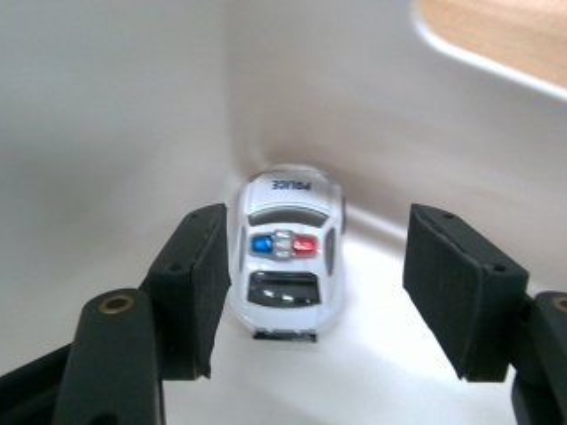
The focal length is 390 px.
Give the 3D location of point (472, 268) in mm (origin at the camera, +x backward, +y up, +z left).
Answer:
(-72, -11, -36)

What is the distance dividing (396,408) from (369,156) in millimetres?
96

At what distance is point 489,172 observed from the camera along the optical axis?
11.0 centimetres

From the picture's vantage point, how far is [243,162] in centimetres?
15.2

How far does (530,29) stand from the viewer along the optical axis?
0.587 feet

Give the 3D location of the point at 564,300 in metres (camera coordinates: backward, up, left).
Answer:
(-0.067, -0.015, -0.049)

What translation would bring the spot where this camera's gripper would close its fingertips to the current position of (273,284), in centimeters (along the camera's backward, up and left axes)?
(-1.0, -1.6, 1.2)

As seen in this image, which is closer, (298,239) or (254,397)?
(298,239)

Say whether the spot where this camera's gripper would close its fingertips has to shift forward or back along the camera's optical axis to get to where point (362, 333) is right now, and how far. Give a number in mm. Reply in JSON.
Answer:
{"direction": "forward", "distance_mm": 40}

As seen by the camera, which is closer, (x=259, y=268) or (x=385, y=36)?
(x=385, y=36)

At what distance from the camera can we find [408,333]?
15.1cm

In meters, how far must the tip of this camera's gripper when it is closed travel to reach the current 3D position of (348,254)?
0.050

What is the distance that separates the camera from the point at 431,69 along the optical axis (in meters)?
0.090

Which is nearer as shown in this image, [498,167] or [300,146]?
[498,167]

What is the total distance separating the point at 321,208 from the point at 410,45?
2.39 inches

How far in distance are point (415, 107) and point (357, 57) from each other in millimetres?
21

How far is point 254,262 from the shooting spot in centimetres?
12.3

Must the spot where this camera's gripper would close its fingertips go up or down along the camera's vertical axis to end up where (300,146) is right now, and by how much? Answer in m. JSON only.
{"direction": "up", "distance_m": 0.030}

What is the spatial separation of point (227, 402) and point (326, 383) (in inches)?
1.55

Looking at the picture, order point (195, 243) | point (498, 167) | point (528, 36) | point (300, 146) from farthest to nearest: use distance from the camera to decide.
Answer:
point (528, 36) → point (300, 146) → point (498, 167) → point (195, 243)

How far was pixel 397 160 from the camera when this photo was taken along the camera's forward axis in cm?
12.4

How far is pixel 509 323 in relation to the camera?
7.1 centimetres

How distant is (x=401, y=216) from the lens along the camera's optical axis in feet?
0.499

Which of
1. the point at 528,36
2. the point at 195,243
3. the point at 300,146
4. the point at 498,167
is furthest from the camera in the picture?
the point at 528,36

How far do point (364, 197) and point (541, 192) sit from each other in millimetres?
60

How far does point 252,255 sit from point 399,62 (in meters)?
0.070

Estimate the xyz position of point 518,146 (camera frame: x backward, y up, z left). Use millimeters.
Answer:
(-97, 17, -60)
